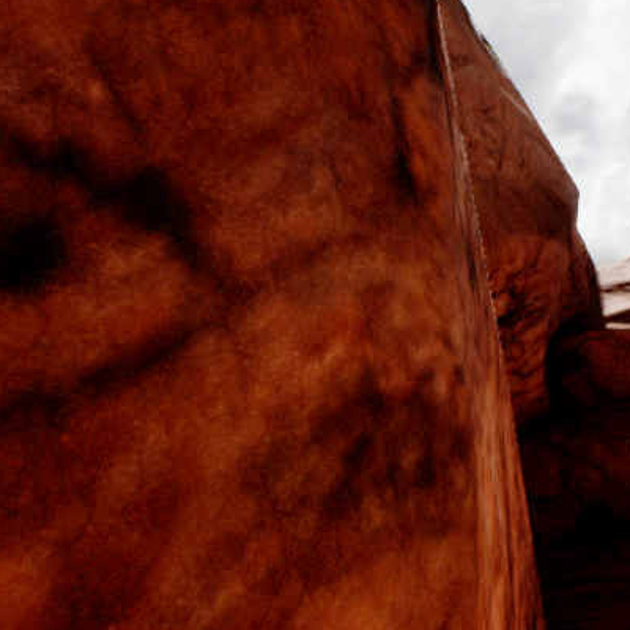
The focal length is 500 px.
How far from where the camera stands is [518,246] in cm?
1029

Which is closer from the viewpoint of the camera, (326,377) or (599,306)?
(326,377)

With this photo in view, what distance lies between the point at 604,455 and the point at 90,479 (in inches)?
401

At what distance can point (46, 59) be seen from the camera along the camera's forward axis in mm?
1397

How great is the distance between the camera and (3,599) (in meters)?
1.20

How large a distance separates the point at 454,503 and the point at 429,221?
1.20m

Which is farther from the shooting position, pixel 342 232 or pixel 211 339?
pixel 342 232

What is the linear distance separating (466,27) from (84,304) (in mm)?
14528

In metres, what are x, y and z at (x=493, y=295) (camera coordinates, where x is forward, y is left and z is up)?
(10.03, -3.69, 0.40)

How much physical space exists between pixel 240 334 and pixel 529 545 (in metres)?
4.91

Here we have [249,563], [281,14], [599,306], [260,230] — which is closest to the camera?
[249,563]

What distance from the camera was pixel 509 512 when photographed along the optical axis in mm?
3838

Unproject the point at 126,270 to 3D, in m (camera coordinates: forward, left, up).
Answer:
(1.40, 0.50, 0.12)

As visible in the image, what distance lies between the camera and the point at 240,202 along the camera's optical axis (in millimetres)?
1560

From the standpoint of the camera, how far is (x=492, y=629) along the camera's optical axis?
2315mm

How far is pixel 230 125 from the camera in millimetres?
1582

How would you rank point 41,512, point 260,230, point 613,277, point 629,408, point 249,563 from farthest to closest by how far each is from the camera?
1. point 613,277
2. point 629,408
3. point 260,230
4. point 249,563
5. point 41,512

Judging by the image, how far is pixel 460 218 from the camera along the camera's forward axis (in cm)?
275

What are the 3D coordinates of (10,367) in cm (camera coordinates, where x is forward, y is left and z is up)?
(127, 71, -13)

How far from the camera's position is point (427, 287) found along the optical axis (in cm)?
211

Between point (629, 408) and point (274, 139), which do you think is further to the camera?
point (629, 408)

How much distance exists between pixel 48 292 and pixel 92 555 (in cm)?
65

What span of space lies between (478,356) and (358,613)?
1714 mm
